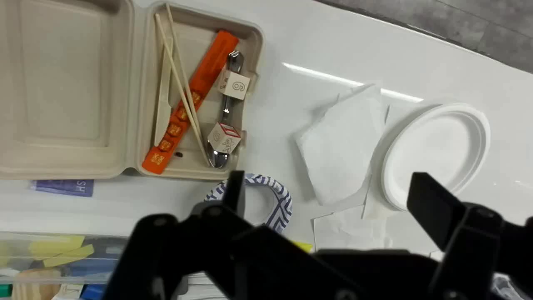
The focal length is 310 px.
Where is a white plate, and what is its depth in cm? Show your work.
Position in the image: (439, 147)
Opposite edges: (382, 170), (489, 136)
Span in pixels = √((489 − 382)² + (170 − 136)²) = 112 px
Real span ≈ 21.5 cm
Depth = focal length × real span / span in pixels = 310 × 21.5 / 112 = 59.5 cm
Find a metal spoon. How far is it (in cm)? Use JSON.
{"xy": [219, 158], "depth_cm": 45.0}
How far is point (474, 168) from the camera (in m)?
0.596
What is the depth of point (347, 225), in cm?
60.8
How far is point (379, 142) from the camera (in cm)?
53.5
